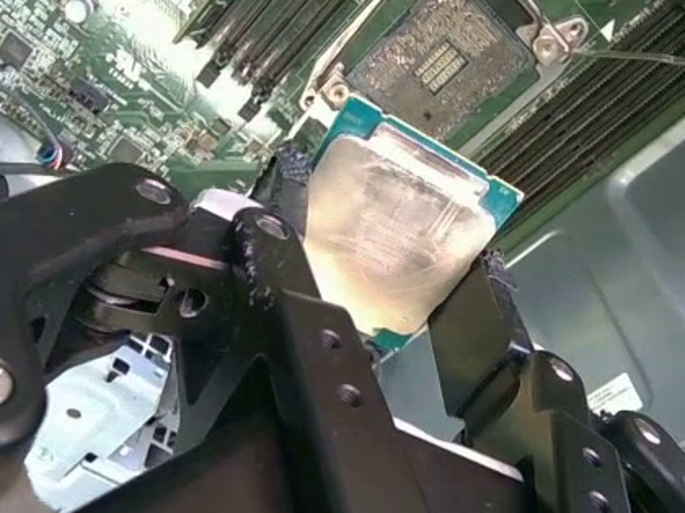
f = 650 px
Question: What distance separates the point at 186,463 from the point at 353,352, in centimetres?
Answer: about 2.7cm

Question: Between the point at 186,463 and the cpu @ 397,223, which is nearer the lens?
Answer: the point at 186,463

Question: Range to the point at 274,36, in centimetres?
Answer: about 25.7cm

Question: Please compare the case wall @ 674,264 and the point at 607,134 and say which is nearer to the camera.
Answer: the case wall @ 674,264

